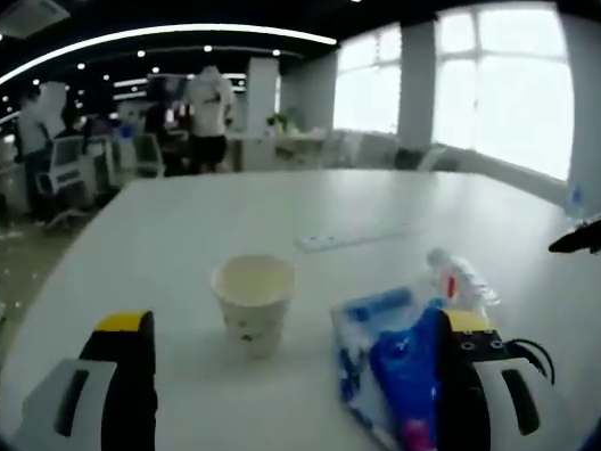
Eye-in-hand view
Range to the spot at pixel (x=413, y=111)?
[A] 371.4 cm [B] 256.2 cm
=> [B]
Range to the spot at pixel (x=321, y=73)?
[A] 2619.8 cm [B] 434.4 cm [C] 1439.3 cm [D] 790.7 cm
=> [B]
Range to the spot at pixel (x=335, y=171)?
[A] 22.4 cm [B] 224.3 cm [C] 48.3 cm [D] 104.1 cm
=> [D]
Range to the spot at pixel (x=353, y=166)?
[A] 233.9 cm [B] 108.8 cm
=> [A]
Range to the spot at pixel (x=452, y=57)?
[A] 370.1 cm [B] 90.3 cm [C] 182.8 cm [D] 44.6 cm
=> [C]
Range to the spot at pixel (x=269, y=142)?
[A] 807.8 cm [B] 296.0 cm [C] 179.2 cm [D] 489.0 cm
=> [B]
